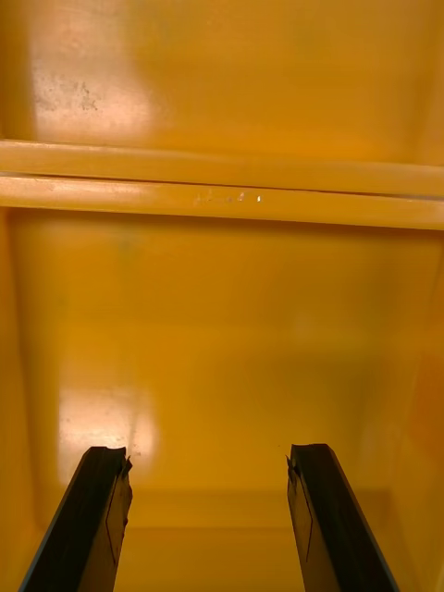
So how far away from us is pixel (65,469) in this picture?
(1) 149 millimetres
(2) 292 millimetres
(2)

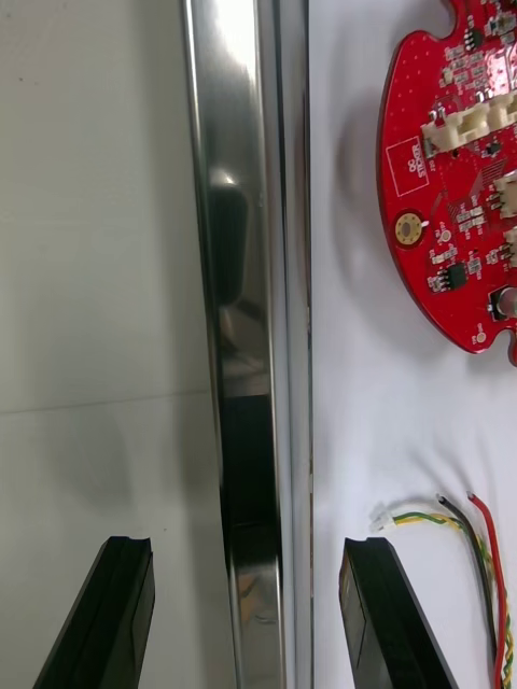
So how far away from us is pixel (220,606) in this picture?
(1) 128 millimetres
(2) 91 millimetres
(1)

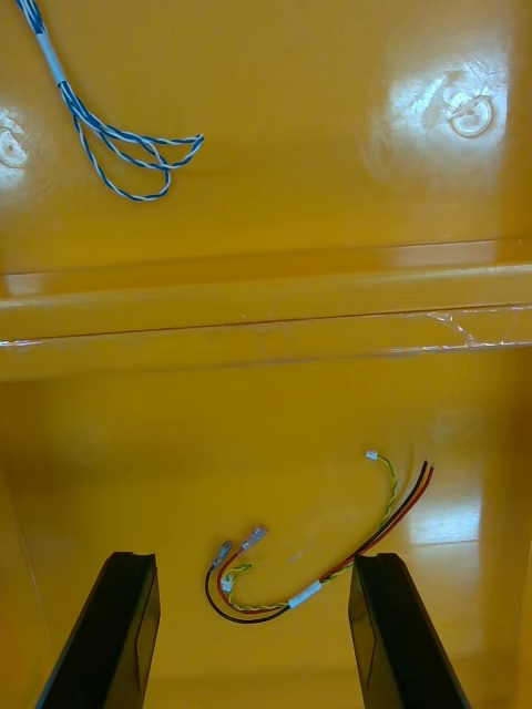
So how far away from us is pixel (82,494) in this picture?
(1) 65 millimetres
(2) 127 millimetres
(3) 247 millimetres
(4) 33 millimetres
(3)

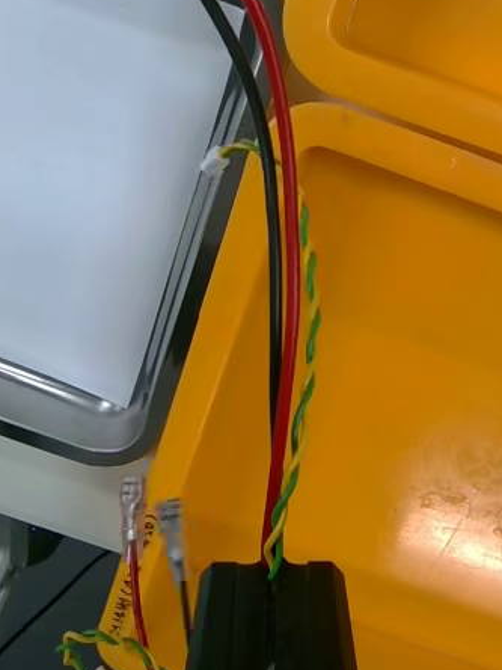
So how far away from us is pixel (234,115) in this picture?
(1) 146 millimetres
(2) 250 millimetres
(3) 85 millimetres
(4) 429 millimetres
(2)

